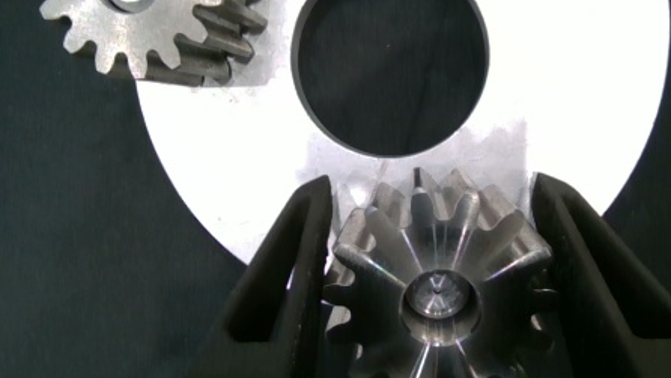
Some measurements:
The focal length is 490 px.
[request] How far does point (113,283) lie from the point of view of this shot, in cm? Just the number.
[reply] 15.9
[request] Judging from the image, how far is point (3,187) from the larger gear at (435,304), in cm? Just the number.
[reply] 13.9
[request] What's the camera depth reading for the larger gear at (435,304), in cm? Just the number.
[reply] 10.0
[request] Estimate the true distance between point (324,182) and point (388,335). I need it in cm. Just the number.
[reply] 4.4
